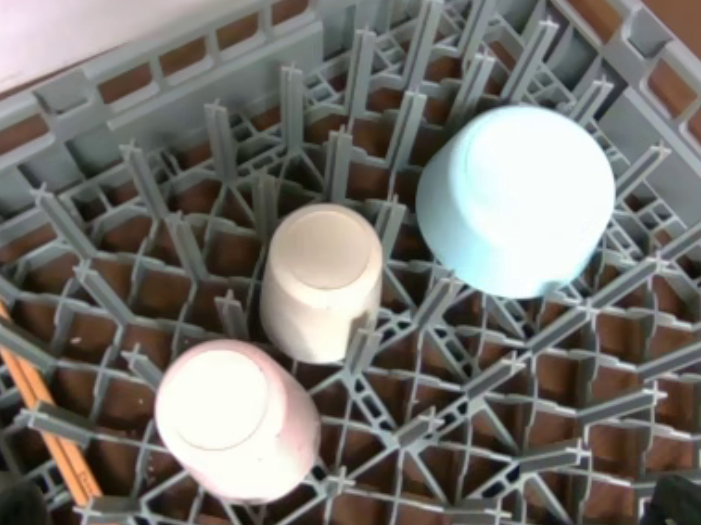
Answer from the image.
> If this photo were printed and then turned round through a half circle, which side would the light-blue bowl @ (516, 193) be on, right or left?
left
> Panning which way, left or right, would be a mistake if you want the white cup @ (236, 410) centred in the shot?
right
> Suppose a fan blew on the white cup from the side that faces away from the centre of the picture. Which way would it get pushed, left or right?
right
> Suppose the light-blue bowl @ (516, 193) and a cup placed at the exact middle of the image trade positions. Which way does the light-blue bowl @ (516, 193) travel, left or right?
left
